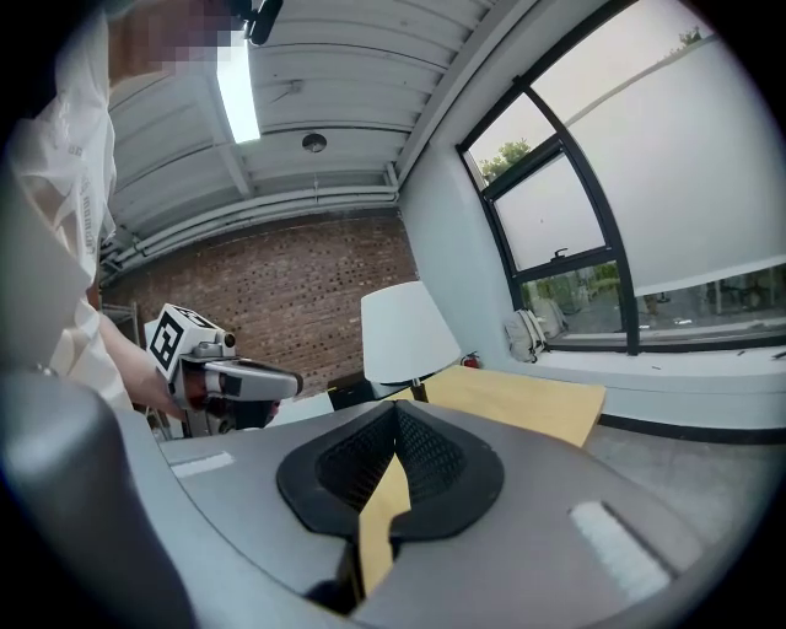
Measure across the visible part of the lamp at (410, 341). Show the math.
Physical span ≈ 17.7 cm
Edges: (364, 344), (454, 339)
Span in pixels = √((454 − 364)² + (344 − 339)²) = 90 px
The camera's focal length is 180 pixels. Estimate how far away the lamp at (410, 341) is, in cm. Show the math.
Depth = focal length × physical span ÷ span in pixels = 180 × 17.7 ÷ 90 = 35.4 cm
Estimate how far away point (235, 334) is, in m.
1.682
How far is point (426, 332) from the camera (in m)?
0.328
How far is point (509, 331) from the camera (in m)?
1.382
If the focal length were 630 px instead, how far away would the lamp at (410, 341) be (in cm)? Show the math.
Depth = focal length × physical span ÷ span in pixels = 630 × 17.7 ÷ 90 = 123.9 cm
